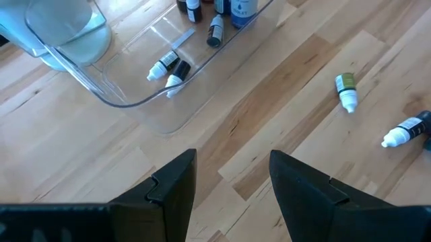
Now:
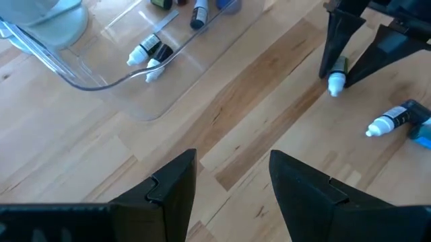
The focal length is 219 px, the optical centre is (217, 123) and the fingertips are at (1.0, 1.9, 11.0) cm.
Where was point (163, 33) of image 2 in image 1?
[180, 49]
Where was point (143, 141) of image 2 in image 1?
[164, 152]
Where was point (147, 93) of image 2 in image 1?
[167, 107]
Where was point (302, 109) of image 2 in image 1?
[316, 122]
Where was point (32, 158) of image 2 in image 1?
[61, 168]
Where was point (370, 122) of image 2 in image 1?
[385, 133]
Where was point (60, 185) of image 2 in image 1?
[87, 194]
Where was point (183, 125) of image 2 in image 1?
[201, 137]
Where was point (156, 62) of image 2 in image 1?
[177, 78]
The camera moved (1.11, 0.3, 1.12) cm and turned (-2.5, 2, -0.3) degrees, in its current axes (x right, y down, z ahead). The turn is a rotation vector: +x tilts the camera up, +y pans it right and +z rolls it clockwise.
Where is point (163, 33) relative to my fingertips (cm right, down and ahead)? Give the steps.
Same point in image 1: (180, 49)
Lens distortion: small
Without the rotation = (180, 49) rotated by (2.5, -2, 0.3) degrees = (172, 37)
Disparity in x = 172 - 163 = 9 px, too small to triangulate
Estimated depth ≈ 29.3 cm
Right of the camera = (x - centre x) * depth / focal length = (163 - 217) * 29.3 / 219 = -7.2 cm
Down from the camera = (y - centre y) * depth / focal length = (33 - 123) * 29.3 / 219 = -12.0 cm
Offset = (right, down, depth) - fingertips = (-7.2, -12.0, 29.3) - (1.0, 1.9, 11.0) = (-8.2, -13.9, 18.3) cm
If I closed now, would that point be between the fingertips? no
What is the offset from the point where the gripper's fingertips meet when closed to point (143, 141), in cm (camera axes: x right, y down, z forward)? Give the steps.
Same point in image 1: (164, 152)
Lens distortion: small
Without the rotation = (164, 152) rotated by (2.5, -2, 0.3) degrees = (156, 142)
Disparity in x = 156 - 143 = 13 px
Pixels from centre = 156 - 217 = -61 px
Depth = (focal length * move right - pixels from centre * move ahead) / disparity = (219 * 1.11 - (-61) * 1.12) / 13 = (243.09 - (-68.32)) / 13 = 311.41 / 13 = 24.0 cm
Right of the camera = (x - centre x) * depth / focal length = (143 - 217) * 24.0 / 219 = -8.1 cm
Down from the camera = (y - centre y) * depth / focal length = (141 - 123) * 24.0 / 219 = 2.0 cm
Offset = (right, down, depth) - fingertips = (-8.1, 2.0, 24.0) - (1.0, 1.9, 11.0) = (-9.1, 0.1, 13.0) cm
If I closed now, would that point be between the fingertips? no
